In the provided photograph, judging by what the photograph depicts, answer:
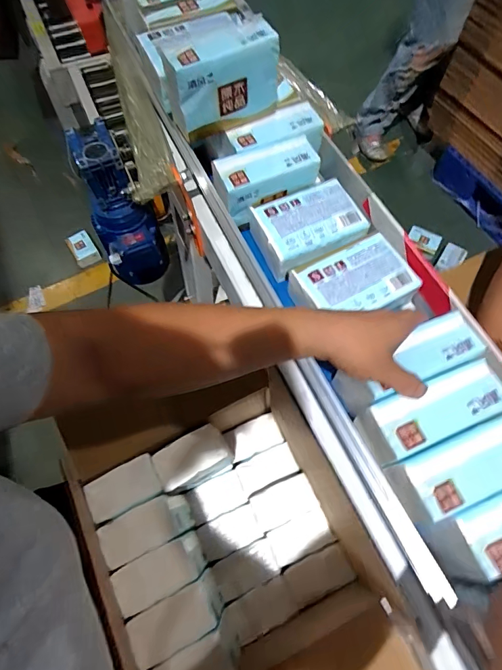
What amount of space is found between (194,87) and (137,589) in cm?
54.3

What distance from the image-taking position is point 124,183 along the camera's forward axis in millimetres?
742

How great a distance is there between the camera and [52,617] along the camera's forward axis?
0.22 metres

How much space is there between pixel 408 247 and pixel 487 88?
4.697ft

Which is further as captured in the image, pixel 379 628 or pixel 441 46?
pixel 441 46

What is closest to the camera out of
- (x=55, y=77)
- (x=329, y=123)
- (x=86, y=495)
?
(x=86, y=495)

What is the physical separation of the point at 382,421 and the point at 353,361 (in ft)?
0.20

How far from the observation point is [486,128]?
1.52 metres

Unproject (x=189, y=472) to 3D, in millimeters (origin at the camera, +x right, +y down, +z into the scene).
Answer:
(-75, 168, 485)

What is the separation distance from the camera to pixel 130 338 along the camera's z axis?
296 mm

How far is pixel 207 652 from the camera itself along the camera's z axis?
41.5 centimetres

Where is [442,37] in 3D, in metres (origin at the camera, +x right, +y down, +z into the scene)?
(0.671, -1.044, 1.394)

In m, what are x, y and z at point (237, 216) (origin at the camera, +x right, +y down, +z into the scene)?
(-0.017, -0.145, 0.484)

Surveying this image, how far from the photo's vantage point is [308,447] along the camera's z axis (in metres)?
0.57

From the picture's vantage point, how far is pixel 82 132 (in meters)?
0.73

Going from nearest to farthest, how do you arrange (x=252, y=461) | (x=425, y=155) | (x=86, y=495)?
1. (x=86, y=495)
2. (x=252, y=461)
3. (x=425, y=155)

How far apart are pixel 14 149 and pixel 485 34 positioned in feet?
6.22

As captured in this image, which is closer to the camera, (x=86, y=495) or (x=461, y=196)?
(x=86, y=495)

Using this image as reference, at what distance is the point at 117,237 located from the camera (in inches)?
32.11

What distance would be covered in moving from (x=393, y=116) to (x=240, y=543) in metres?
1.80

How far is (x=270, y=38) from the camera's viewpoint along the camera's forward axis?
1.329 feet

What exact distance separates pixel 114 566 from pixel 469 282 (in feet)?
1.85

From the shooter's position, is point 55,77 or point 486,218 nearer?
point 55,77
